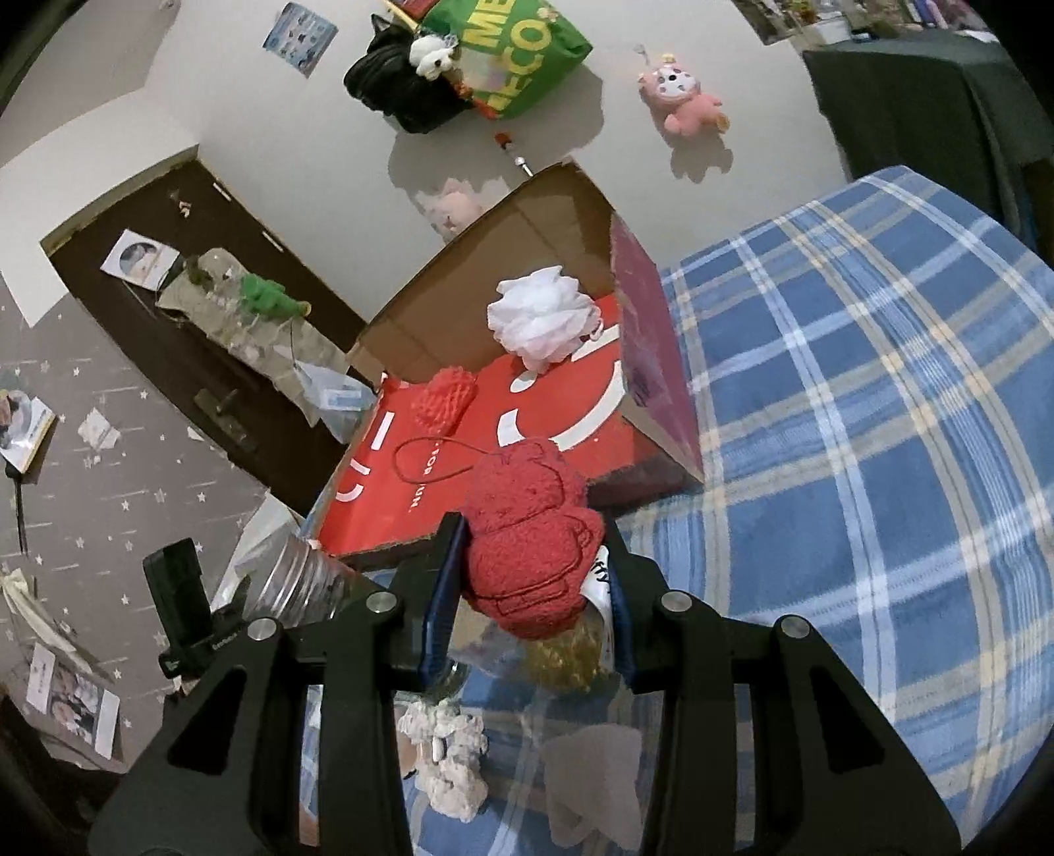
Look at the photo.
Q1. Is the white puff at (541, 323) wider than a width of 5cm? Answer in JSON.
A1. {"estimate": true}

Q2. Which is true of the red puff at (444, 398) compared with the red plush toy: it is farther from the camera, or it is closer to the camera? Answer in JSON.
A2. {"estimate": "farther"}

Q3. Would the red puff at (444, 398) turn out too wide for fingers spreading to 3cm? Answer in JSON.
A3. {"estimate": true}

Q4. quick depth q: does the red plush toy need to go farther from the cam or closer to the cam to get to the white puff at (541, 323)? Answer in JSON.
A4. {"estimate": "farther"}

